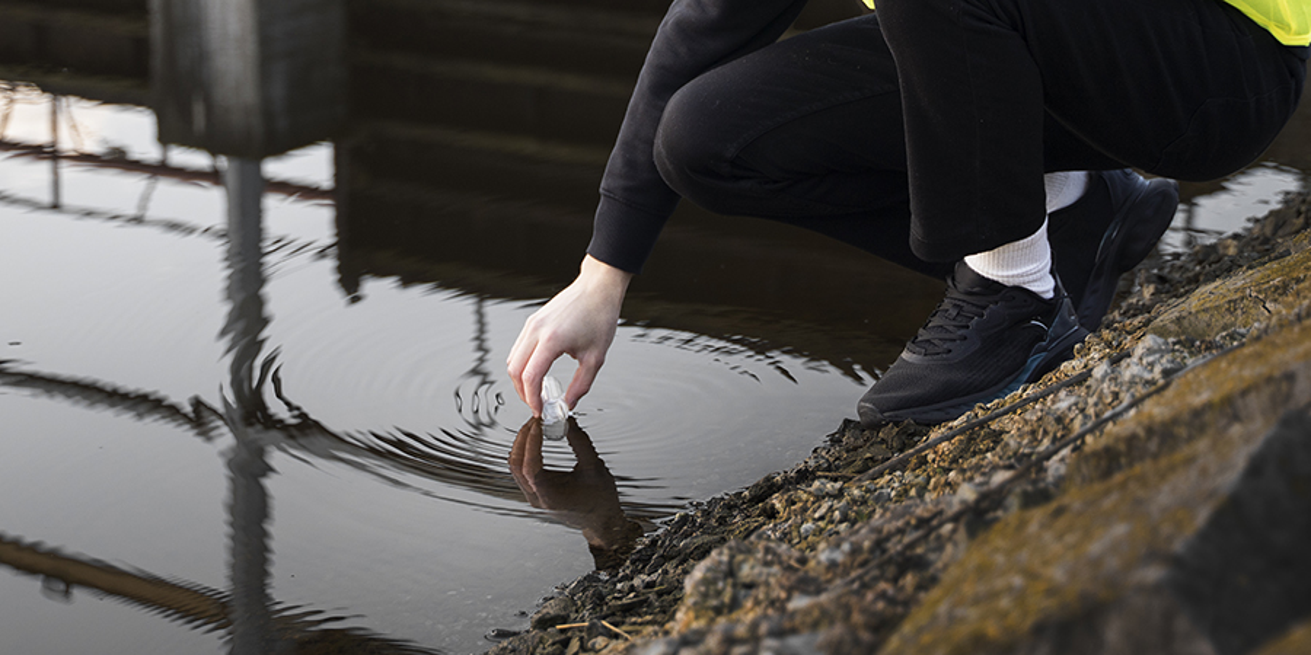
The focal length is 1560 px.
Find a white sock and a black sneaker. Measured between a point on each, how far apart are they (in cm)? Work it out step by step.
White sock: at (1020, 264), depth ≈ 179.7 cm
Black sneaker: at (973, 350), depth ≈ 179.7 cm
Difference across the image ≈ 11.3 cm
Depth difference = 179.7 − 179.7 = 0.0 cm
Distance = √(difference across the image² + depth difference²) = √(11.3² + 0.0²) = 11.3 cm
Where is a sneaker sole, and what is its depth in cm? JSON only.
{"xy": [994, 393], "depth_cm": 179.4}
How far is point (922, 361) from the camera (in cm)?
181.4
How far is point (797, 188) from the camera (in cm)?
190.4
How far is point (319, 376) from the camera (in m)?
2.043
